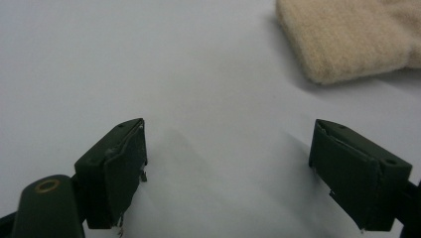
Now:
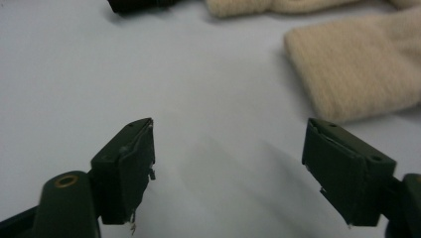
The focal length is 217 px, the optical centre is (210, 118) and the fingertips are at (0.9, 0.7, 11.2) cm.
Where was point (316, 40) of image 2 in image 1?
[309, 2]
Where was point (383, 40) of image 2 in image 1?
[375, 3]
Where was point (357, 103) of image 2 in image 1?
[348, 62]
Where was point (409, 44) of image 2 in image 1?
[401, 7]
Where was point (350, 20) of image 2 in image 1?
out of view
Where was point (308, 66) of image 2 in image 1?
[300, 26]
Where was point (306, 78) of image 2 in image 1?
[297, 38]
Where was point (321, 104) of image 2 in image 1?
[311, 63]
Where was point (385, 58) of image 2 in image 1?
[377, 20]
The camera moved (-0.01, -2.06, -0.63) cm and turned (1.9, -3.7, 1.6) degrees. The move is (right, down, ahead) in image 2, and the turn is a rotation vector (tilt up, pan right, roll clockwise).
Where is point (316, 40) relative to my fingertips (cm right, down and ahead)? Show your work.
In image 1: (309, 2)
Lens distortion: small
With the camera's turn undone = (309, 2) rotated by (-1.9, 3.7, -1.6) degrees = (321, 5)
Disparity in y = 5 - 40 = -35 px
Pixels from centre = 5 - 118 = -113 px
Depth = (focal length * move down - pixels from centre * move ahead) / disparity = (217 * (-2.06) - (-113) * (-0.63)) / (-35) = (-447.02 - 71.19) / (-35) = -518.21 / (-35) = 14.8 cm
Right of the camera = (x - centre x) * depth / focal length = (316 - 210) * 14.8 / 217 = 7.2 cm
Down from the camera = (y - centre y) * depth / focal length = (40 - 118) * 14.8 / 217 = -5.3 cm
From the fingertips = (right, down, depth) - fingertips = (7.2, -5.3, 14.8) - (0.9, 0.7, 11.2) = (6.3, -6.0, 3.6) cm
Between the fingers? no
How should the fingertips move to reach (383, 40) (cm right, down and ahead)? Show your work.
In image 1: (375, 3)
Lens distortion: small
With the camera's turn undone = (375, 3) rotated by (-1.9, 3.7, -1.6) degrees = (392, 1)
Disparity in y = 1 - 40 = -39 px
Pixels from centre = 1 - 118 = -117 px
Depth = (focal length * move down - pixels from centre * move ahead) / disparity = (217 * (-2.06) - (-117) * (-0.63)) / (-39) = (-447.02 - 73.71) / (-39) = -520.73 / (-39) = 13.4 cm
Right of the camera: about 10.9 cm
Down from the camera: about -4.9 cm
From the fingertips = (right, down, depth) - fingertips = (10.9, -4.9, 13.4) - (0.9, 0.7, 11.2) = (10.0, -5.6, 2.2) cm
Between the fingers? no
